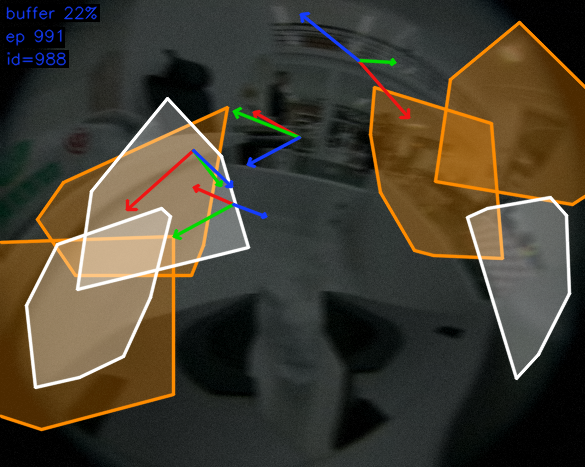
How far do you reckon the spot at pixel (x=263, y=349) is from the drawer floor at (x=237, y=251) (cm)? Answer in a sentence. The direct distance between the spot at pixel (x=263, y=349) and the drawer floor at (x=237, y=251) works out to 11.9 centimetres.
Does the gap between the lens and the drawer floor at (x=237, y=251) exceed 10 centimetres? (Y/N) Y
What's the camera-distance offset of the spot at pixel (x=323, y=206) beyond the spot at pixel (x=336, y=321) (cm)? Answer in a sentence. Along the depth axis, the spot at pixel (x=323, y=206) lies beyond the spot at pixel (x=336, y=321) by 13.9 centimetres.
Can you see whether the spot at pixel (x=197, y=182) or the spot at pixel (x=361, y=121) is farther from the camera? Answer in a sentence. Between the spot at pixel (x=361, y=121) and the spot at pixel (x=197, y=182), the one that lies farther from the camera is the spot at pixel (x=361, y=121).
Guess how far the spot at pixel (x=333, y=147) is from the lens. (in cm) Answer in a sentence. From where the picture was taken, the spot at pixel (x=333, y=147) is about 333.1 centimetres away.
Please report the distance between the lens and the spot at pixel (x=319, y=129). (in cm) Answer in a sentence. The camera depth at the spot at pixel (x=319, y=129) is 286.9 centimetres.
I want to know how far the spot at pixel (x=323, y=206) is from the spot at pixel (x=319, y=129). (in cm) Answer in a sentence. The distance of the spot at pixel (x=323, y=206) from the spot at pixel (x=319, y=129) is about 363.9 centimetres.
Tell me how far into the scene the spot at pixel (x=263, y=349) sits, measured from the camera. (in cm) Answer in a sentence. Looking through the camera, the spot at pixel (x=263, y=349) is about 10.0 centimetres away.
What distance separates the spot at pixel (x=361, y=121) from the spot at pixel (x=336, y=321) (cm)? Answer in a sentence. The spot at pixel (x=336, y=321) lies at a distance from the spot at pixel (x=361, y=121) of about 433.6 centimetres.
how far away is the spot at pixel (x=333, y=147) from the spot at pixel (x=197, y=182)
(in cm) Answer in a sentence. The estimated distance from the spot at pixel (x=333, y=147) to the spot at pixel (x=197, y=182) is 401.7 centimetres.
